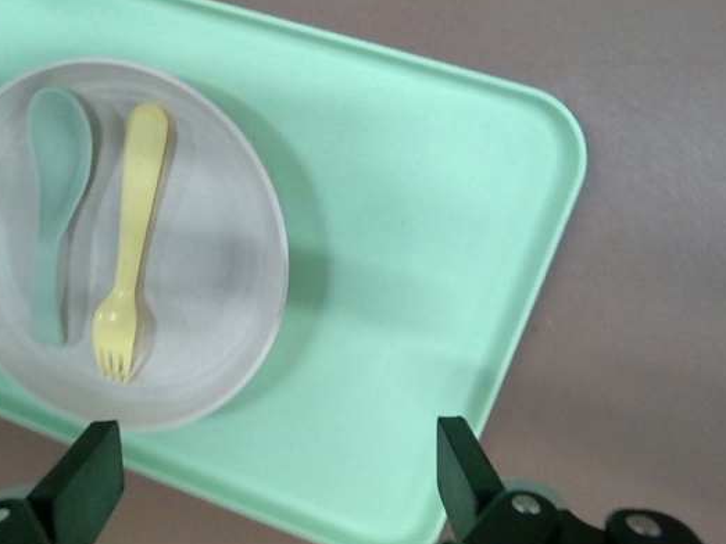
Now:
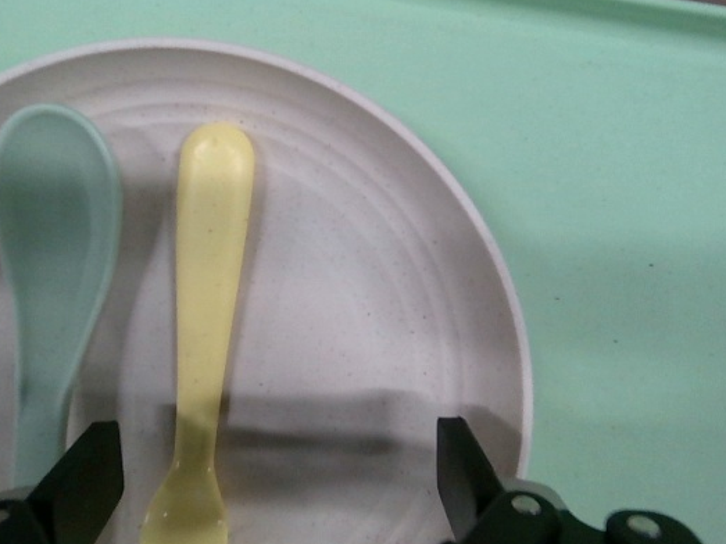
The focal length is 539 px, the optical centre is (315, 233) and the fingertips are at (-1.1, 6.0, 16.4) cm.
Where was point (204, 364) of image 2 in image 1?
[134, 228]
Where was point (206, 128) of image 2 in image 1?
[143, 105]
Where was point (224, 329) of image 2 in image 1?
[146, 211]
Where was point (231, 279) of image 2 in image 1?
[150, 185]
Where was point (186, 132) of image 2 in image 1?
[133, 106]
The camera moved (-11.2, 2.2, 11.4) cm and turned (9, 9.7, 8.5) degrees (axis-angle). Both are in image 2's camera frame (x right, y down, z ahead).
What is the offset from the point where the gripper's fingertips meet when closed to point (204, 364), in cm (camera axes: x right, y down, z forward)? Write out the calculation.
Match in image 1: (134, 228)
Lens distortion: small
With the camera's turn undone = (134, 228) rotated by (-9, -9.7, -8.5) degrees = (30, 353)
Parallax in x = 30 - 204 = -174 px
Pixels from centre = 30 - 315 = -285 px
Depth = (focal length × move right - pixels from centre × move ahead) / parallax = (539 × (-11.2) - (-285) × 11.4) / (-174) = (-6036.8 - (-3249)) / (-174) = -2787.8 / (-174) = 16.0 cm
Right of the camera = (x - centre x) × depth / focal length = (204 - 315) × 16.0 / 539 = -3.3 cm
Down from the camera = (y - centre y) × depth / focal length = (364 - 233) × 16.0 / 539 = 3.9 cm
Offset = (right, down, depth) - fingertips = (-3.3, 3.9, 16.0) - (-1.1, 6.0, 16.4) = (-2.2, -2.1, -0.4) cm
Would the fingertips close on that exact spot? no
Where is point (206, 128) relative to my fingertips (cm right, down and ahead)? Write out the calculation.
Match in image 1: (143, 105)
Lens distortion: small
With the camera's turn undone = (143, 105) rotated by (-9, -9.7, -8.5) degrees = (29, 221)
Parallax in x = 29 - 206 = -177 px
Pixels from centre = 29 - 315 = -286 px
Depth = (focal length × move right - pixels from centre × move ahead) / parallax = (539 × (-11.2) - (-286) × 11.4) / (-177) = (-6036.8 - (-3260.4)) / (-177) = -2776.4 / (-177) = 15.7 cm
Right of the camera = (x - centre x) × depth / focal length = (206 - 315) × 15.7 / 539 = -3.2 cm
Down from the camera = (y - centre y) × depth / focal length = (128 - 233) × 15.7 / 539 = -3.1 cm
Offset = (right, down, depth) - fingertips = (-3.2, -3.1, 15.7) - (-1.1, 6.0, 16.4) = (-2.1, -9.1, -0.7) cm
Would the fingertips close on that exact spot? no
